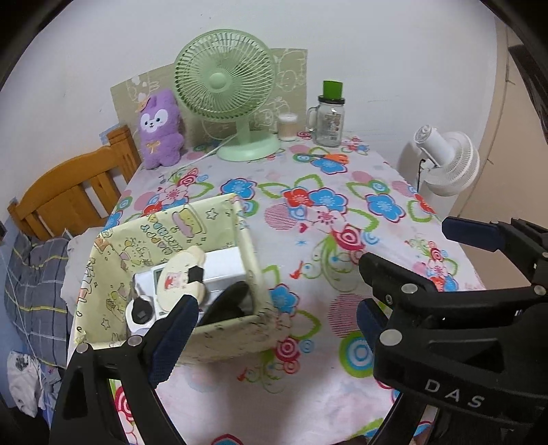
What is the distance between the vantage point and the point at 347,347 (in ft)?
0.665

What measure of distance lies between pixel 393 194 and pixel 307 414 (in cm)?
40.8

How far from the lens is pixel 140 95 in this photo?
0.410 m

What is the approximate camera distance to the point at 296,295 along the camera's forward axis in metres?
0.251

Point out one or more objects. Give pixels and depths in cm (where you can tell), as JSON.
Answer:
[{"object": "calculator", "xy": [151, 291]}, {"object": "fabric bin", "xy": [255, 264], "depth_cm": 16.8}]

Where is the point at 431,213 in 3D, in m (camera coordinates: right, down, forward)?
(0.317, -0.052, 0.344)

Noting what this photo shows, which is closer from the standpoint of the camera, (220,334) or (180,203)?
(220,334)

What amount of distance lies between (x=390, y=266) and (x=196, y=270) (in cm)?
17.1

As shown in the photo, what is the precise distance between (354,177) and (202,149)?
0.428m

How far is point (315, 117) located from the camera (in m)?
0.488

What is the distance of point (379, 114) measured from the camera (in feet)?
1.940

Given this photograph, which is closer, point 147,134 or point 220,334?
point 220,334

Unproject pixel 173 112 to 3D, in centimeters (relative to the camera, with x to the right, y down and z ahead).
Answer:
(-27.1, -33.7, 43.5)

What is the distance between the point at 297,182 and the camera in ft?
1.347

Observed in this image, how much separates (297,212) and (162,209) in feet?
0.866

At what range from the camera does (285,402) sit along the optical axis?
0.546 ft

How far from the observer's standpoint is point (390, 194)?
1.258 ft
